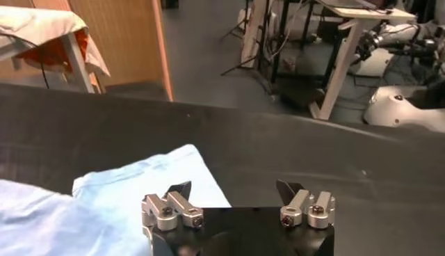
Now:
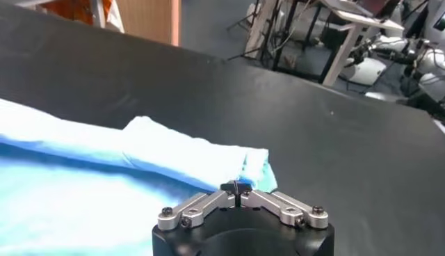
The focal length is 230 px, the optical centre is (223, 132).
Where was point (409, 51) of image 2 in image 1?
[427, 42]
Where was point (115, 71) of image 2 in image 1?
[60, 160]
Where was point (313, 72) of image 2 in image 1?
[315, 72]
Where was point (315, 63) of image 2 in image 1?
[316, 62]
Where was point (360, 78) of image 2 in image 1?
[367, 70]
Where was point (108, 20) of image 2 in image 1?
[86, 60]
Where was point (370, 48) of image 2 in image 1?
[376, 41]
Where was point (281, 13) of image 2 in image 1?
[273, 14]
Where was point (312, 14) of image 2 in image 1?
[306, 11]
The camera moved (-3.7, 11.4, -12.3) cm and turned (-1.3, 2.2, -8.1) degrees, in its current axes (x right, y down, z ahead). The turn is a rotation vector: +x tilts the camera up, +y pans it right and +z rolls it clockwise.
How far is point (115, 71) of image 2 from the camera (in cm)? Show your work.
Same point in image 1: (60, 160)
Lens distortion: small
Without the rotation = (60, 160) rotated by (1.3, -2.2, 8.1) degrees = (45, 131)
Shift in x = 45 - 115 = -70 px
Pixels from centre = 45 - 223 = -178 px
Depth = (focal length · move right - pixels from centre · move ahead) / shift = (230 · (-3.7) - (-178) · (-12.3)) / (-70) = (-851 - 2189.4) / (-70) = -3040.4 / (-70) = 43.4 cm
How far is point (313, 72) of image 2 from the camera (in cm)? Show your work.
Same point in image 1: (315, 72)
Lens distortion: small
Without the rotation = (315, 72) rotated by (1.3, -2.2, 8.1) degrees = (313, 80)
Shift in y = 80 - 72 = 8 px, too small to triangulate
Estimated depth ≈ 261.6 cm
